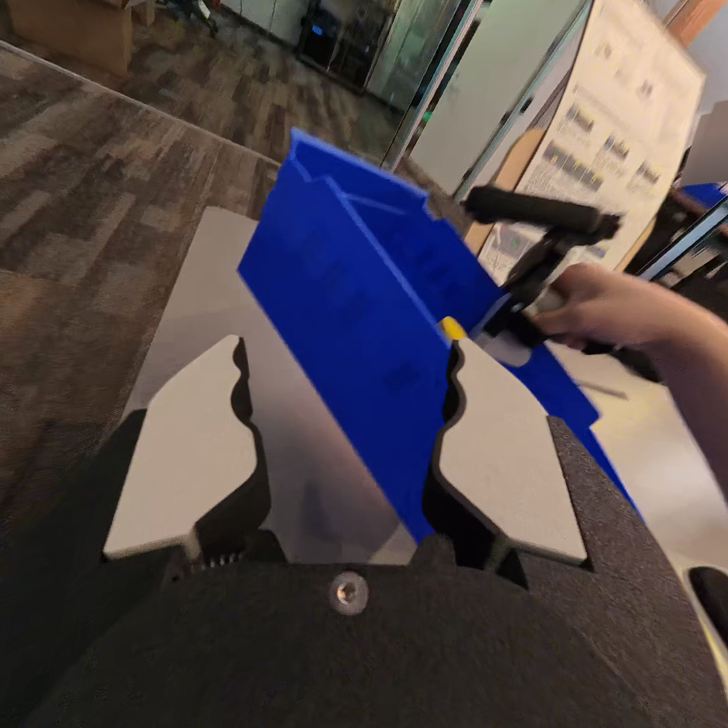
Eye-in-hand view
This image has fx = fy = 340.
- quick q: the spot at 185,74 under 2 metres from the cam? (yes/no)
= no
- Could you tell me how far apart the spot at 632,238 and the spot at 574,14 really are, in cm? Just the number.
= 410.5
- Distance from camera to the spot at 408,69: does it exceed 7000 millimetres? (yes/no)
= no
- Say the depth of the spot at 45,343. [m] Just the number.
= 0.993
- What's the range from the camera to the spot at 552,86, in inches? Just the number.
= 134.8
